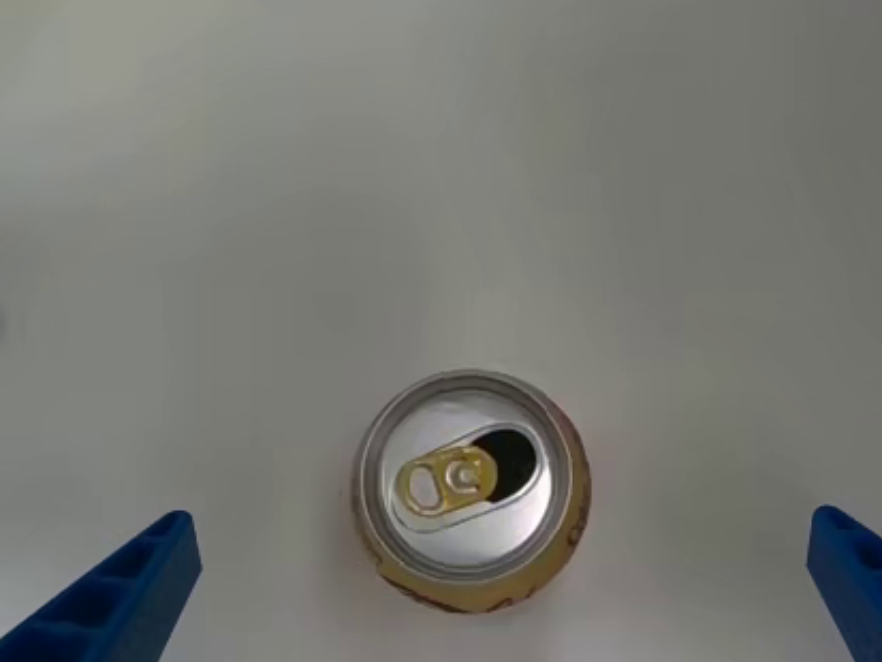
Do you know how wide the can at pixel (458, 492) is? 6.2 centimeters
